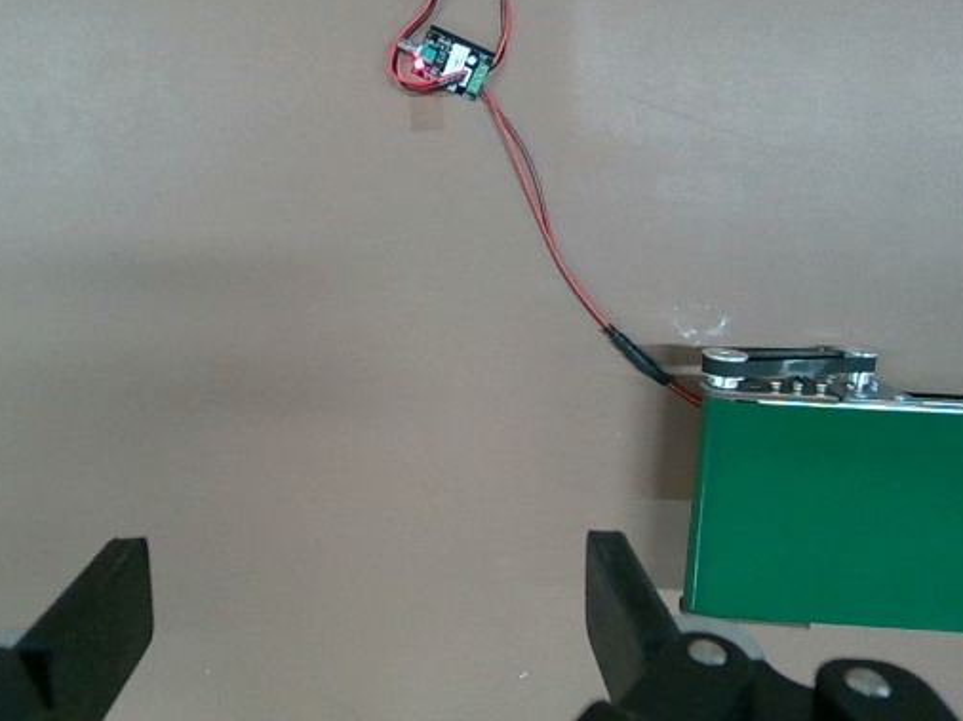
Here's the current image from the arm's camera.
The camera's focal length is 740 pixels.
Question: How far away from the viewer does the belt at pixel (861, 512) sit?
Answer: 18 inches

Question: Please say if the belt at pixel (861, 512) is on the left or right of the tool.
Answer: right

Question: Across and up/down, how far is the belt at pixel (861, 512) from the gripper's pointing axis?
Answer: right: 12 inches; down: 5 inches

